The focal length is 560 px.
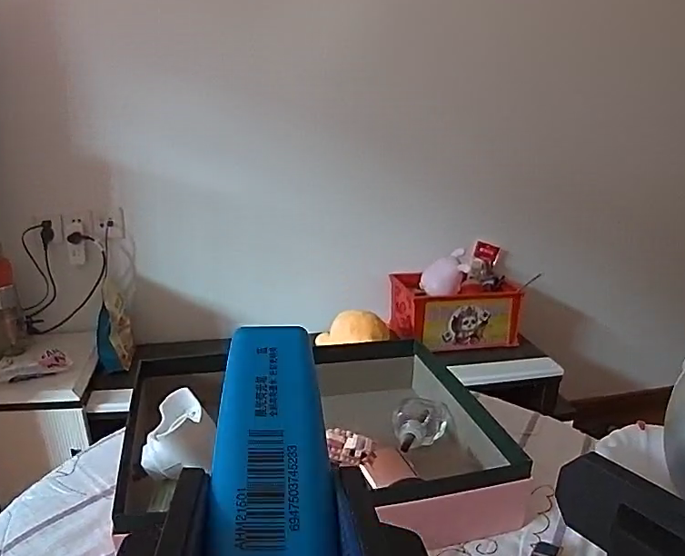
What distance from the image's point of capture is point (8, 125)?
1.234 meters

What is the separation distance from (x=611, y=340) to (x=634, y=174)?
0.569m

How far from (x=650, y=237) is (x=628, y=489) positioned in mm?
1948

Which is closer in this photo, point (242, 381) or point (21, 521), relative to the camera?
point (242, 381)

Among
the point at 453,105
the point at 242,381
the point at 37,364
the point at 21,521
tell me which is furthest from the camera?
the point at 453,105

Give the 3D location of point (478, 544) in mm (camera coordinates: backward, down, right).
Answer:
(-342, 177, 97)

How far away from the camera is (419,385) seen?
542mm

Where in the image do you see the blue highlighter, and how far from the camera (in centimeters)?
(272, 541), 8.9 centimeters

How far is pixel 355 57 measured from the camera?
4.617ft

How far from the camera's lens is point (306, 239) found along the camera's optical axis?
4.881 feet

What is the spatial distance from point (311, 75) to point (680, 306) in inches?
61.10

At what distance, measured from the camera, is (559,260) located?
167.4 cm

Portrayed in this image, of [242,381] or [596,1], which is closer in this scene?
[242,381]

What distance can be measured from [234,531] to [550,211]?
169.4 cm

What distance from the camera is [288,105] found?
1.399 metres

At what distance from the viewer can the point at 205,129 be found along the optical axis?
53.72 inches

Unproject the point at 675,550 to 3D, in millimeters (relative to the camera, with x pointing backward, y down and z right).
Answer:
(-82, 47, 64)

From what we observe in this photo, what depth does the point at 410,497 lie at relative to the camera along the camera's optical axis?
12.72 inches
